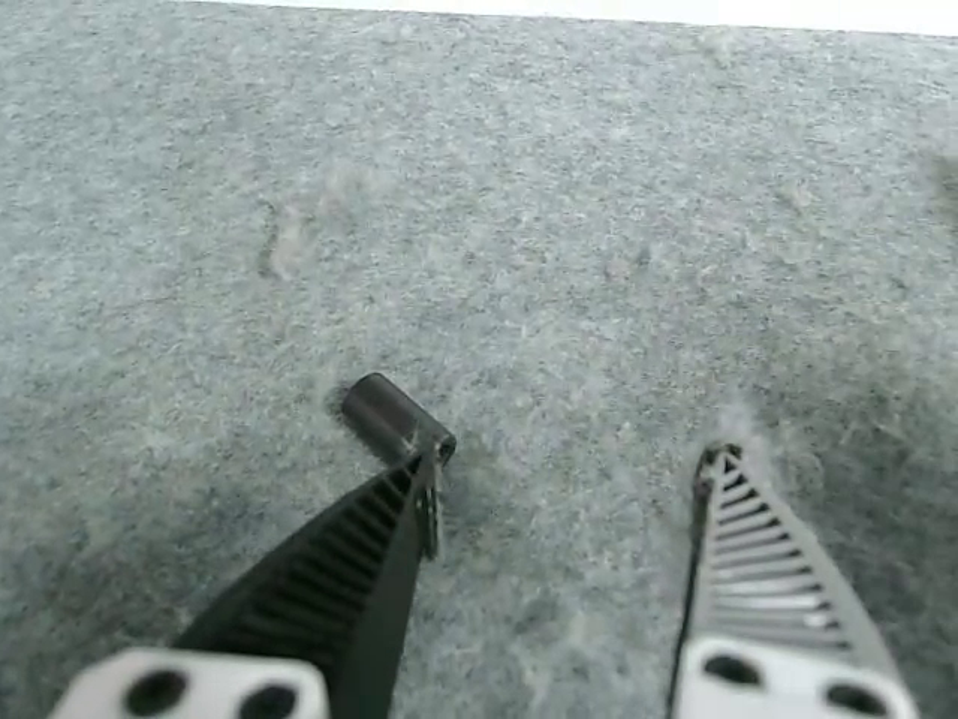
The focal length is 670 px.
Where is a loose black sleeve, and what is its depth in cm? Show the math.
Pixel: (392, 418)
Edges: (374, 450), (415, 403)
Apparent size = sqrt((415 - 374)**2 + (450 - 403)**2) = 62 px
True size ~ 1.9 cm
Distance = focal length * true size / apparent size = 670 * 1.9 / 62 = 20.5 cm
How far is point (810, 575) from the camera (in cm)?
9.1
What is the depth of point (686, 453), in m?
0.21
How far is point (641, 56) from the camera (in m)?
0.37
